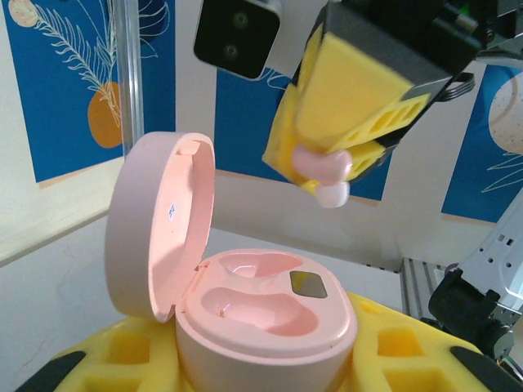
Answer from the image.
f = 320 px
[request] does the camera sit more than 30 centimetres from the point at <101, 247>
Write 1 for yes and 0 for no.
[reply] 1
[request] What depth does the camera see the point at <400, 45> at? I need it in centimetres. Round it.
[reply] 12 centimetres
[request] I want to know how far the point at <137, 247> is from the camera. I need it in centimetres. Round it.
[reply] 6 centimetres
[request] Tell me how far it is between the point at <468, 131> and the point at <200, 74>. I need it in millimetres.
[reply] 589 millimetres
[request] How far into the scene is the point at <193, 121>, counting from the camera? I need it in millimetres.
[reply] 807 millimetres
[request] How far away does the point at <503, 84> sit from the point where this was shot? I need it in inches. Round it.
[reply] 23 inches
